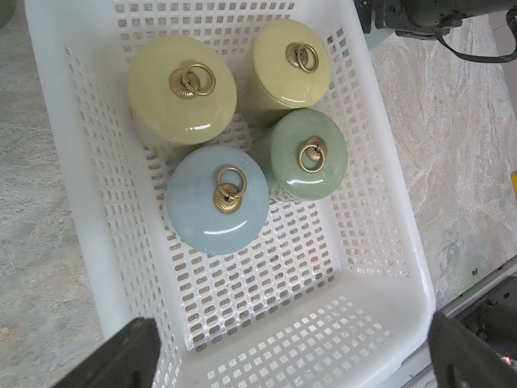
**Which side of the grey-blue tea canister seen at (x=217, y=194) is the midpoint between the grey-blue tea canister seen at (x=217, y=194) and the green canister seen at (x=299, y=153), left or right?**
Right

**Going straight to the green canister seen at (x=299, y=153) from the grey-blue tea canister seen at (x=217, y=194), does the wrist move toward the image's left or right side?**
Right

